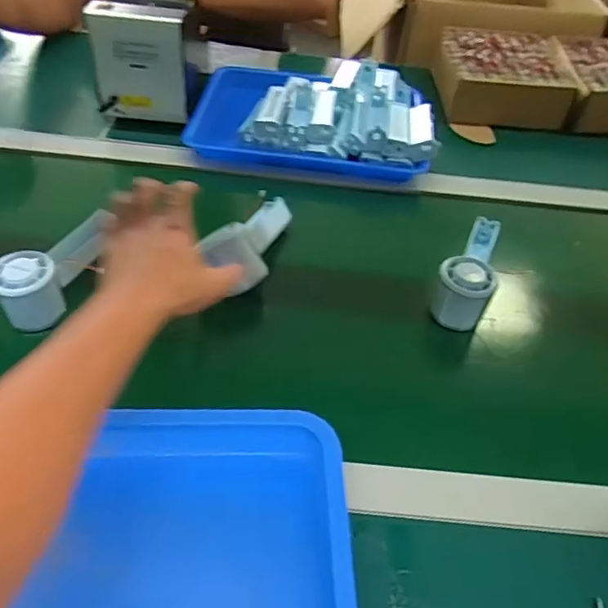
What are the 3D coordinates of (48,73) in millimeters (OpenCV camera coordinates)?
(-418, -377, 896)

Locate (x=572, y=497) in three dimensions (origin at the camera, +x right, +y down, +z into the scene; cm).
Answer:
(22.8, 16.4, 46.5)

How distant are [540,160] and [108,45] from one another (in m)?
0.668

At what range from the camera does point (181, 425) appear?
46.8 cm

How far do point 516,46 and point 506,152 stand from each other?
177mm

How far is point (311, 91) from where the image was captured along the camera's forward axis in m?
0.798

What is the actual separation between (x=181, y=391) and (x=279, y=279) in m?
0.185

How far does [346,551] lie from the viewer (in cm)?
37.9

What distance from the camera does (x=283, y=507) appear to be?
0.447m

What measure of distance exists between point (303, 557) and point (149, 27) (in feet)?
2.127

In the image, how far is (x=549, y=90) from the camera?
0.832 meters

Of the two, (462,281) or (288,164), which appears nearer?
(462,281)

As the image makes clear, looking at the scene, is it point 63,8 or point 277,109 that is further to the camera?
point 63,8

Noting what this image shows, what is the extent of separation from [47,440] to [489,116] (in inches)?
31.74

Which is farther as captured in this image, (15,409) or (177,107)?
(177,107)

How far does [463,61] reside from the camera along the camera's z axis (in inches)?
33.56

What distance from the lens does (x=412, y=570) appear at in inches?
15.90

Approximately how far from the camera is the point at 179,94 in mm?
758

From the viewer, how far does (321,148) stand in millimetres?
744

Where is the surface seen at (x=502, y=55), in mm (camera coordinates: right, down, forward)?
(320, -402, 884)

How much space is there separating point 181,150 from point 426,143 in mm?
334

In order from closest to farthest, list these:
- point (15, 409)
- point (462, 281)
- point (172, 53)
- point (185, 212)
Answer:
point (15, 409), point (185, 212), point (462, 281), point (172, 53)

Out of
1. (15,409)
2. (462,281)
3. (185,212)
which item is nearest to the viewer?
(15,409)
